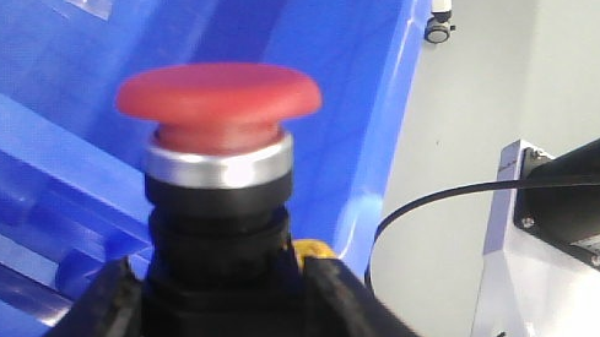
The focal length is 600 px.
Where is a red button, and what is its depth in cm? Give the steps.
Position in the image: (214, 108)
Edge pixels: (118, 108), (318, 108)
Apparent span = 318 - 118 = 200 px
Actual span ≈ 3.5 cm
Distance from the camera = focal length × actual span / apparent span = 600 × 3.5 / 200 = 10.5 cm
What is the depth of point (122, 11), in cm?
39.9
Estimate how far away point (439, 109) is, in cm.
163.2
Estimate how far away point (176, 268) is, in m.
0.111
